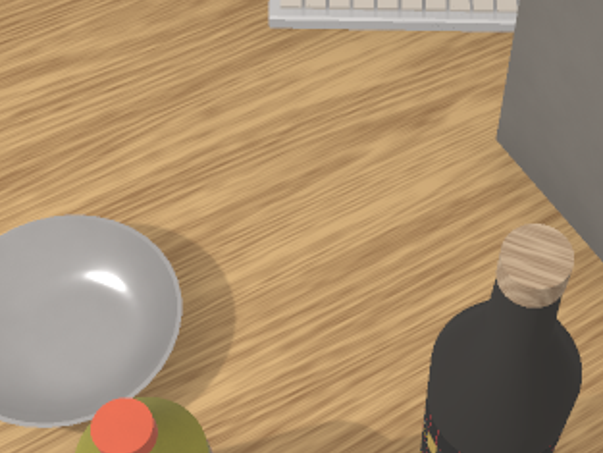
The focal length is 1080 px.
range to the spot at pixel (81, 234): 763 millimetres.
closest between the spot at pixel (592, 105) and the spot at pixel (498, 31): The spot at pixel (592, 105).
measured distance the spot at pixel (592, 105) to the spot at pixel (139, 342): 336 millimetres.
